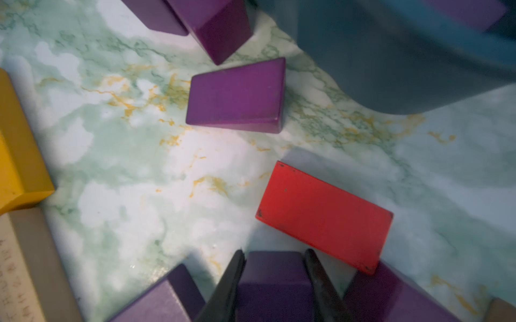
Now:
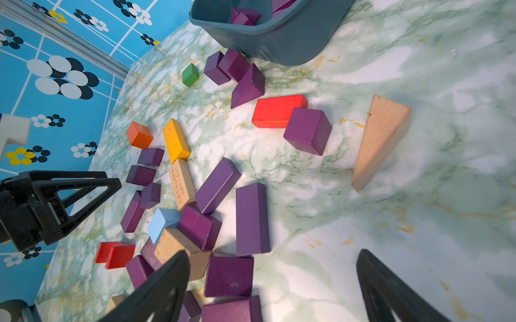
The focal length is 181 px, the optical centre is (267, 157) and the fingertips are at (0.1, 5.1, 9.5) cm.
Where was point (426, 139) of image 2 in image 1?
out of view
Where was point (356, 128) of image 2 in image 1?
[456, 306]
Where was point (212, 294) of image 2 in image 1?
out of view
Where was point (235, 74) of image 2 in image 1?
[211, 37]
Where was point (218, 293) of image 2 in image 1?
out of view
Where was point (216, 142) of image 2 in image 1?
[139, 195]
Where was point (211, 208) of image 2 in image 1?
out of view
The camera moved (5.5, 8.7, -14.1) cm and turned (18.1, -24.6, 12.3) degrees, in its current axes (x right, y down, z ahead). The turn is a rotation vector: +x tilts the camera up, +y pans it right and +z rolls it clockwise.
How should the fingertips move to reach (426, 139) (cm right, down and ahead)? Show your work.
Same point in image 1: out of view, so can't triangulate
Estimated depth: about 13.0 cm
Right of the camera = (x - centre x) * depth / focal length = (426 - 267) * 13.0 / 181 = 11.4 cm
Down from the camera = (y - centre y) * depth / focal length = (139 - 157) * 13.0 / 181 = -1.3 cm
Offset = (right, down, depth) - fingertips = (11.4, -1.3, 13.0) - (0.1, 5.1, 9.5) = (11.3, -6.4, 3.5) cm
Between the fingers? no
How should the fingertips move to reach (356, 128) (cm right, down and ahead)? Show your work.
Same point in image 1: (456, 306)
Lens distortion: small
Corrected for the turn = (456, 306) rotated by (-18.1, 24.6, -12.3) degrees = (1681, 862)
Parallax in x = 1681 - 356 = 1325 px
Pixels from centre = 1681 - 267 = 1414 px
Depth = (focal length * move right - pixels from centre * move ahead) / parallax = (181 * 5.5 - 1414 * (-14.1)) / 1325 = (995.5 - (-19937.4)) / 1325 = 20932.9 / 1325 = 15.8 cm
Right of the camera = (x - centre x) * depth / focal length = (356 - 267) * 15.8 / 181 = 7.8 cm
Down from the camera = (y - centre y) * depth / focal length = (128 - 157) * 15.8 / 181 = -2.5 cm
Offset = (right, down, depth) - fingertips = (7.8, -2.5, 15.8) - (0.1, 5.1, 9.5) = (7.7, -7.6, 6.3) cm
Between the fingers? no
